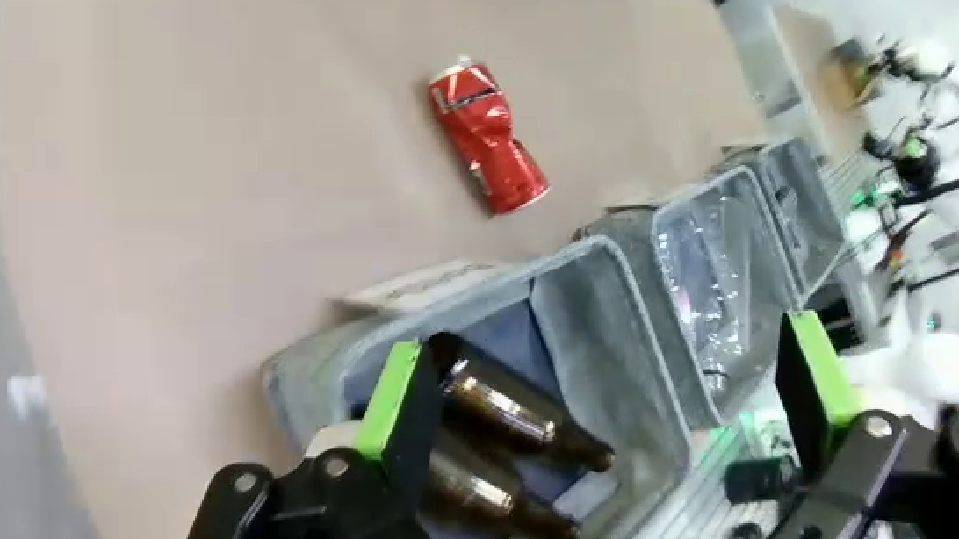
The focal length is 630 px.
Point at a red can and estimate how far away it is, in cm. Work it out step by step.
Location: (468, 99)
Edge pixels: (448, 69), (529, 203)
Size in the image = sqrt((529 - 448)^2 + (203 - 69)^2) = 157 px
Actual size: about 12.7 cm
Distance from the camera = focal length * actual size / size in the image = 630 * 12.7 / 157 = 51.0 cm
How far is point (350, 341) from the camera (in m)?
0.322
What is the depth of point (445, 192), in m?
0.506
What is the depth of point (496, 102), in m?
0.515
